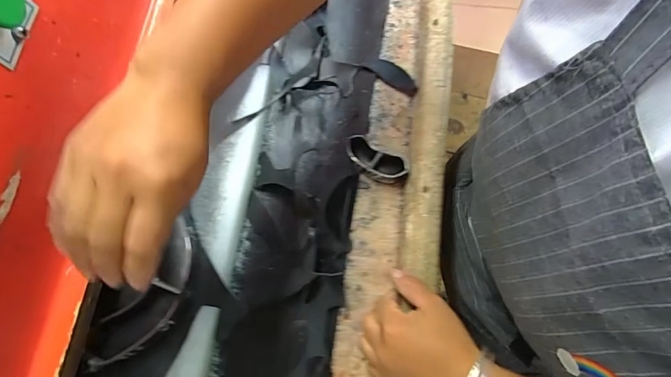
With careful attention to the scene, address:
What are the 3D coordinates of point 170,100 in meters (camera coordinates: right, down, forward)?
(-0.107, -0.057, 0.250)

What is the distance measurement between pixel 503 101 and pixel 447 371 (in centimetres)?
21.6

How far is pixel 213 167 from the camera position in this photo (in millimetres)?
482

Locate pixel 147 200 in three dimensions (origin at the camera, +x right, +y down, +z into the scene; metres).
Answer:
(-0.112, 0.007, 0.230)

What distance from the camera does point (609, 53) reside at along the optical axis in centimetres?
19.0

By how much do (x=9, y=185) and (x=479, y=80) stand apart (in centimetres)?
146.1

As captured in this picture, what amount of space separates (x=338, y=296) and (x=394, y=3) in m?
0.412

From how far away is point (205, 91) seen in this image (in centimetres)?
26.8

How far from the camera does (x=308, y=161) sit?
50.6cm

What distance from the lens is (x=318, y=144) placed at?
0.514 m

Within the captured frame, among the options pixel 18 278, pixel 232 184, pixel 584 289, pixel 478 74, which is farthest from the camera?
pixel 478 74

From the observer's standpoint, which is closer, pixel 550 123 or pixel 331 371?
pixel 550 123

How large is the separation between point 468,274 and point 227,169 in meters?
0.326

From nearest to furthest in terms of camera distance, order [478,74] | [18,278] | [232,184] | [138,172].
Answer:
[138,172] < [18,278] < [232,184] < [478,74]

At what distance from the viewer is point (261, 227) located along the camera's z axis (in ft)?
1.596

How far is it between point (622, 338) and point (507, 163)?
11.3 centimetres

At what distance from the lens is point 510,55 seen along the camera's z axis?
242 millimetres

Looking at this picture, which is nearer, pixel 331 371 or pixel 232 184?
pixel 331 371

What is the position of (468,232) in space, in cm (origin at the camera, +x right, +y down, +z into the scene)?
(16.5, 5.5, 48.0)

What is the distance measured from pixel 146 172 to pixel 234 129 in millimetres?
266

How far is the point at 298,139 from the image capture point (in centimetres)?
52.0

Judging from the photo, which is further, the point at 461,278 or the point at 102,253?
the point at 461,278

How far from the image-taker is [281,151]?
51.6 centimetres
